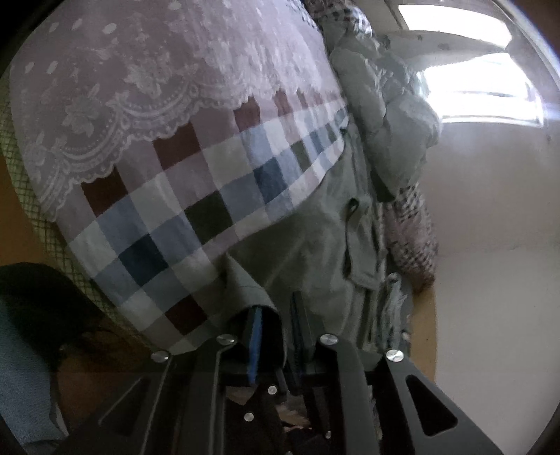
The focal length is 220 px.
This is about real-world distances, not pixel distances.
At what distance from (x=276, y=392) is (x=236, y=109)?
0.19 metres

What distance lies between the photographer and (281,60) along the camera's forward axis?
0.14 meters

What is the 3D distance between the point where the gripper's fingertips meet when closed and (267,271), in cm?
2.8

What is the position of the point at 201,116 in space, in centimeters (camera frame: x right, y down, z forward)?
(-4.1, -7.0, 9.9)

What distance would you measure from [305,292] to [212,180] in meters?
0.12

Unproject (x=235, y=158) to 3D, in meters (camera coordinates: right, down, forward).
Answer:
(-0.024, -0.050, 0.119)

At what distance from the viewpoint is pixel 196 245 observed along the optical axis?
0.12m

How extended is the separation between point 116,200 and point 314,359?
121mm

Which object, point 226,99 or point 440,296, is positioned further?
point 440,296

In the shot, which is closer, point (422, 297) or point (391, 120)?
point (391, 120)

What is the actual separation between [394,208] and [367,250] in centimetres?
81.4

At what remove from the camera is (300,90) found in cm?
17.1

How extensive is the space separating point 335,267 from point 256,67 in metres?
0.19

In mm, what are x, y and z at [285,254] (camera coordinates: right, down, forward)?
(7, 8, 157)

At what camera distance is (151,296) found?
4.54 inches

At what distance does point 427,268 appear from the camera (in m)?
1.12

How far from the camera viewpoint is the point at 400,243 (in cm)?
108.2

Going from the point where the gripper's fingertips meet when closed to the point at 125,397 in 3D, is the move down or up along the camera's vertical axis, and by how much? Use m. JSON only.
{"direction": "down", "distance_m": 0.017}

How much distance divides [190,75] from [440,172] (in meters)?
1.63

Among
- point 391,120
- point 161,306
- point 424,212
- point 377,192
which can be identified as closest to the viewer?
point 161,306

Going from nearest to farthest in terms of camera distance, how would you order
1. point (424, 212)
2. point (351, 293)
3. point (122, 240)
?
1. point (122, 240)
2. point (351, 293)
3. point (424, 212)

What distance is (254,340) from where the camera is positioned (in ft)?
0.28

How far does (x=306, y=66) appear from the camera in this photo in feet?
0.59

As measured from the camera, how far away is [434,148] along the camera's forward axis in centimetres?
104.7

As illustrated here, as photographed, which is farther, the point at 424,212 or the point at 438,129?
the point at 424,212

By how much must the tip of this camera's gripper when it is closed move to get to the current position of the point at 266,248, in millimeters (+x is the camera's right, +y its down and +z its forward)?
(-6, -31, 19)

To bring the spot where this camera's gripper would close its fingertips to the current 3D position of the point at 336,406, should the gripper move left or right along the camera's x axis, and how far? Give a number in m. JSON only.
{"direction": "right", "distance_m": 0.018}
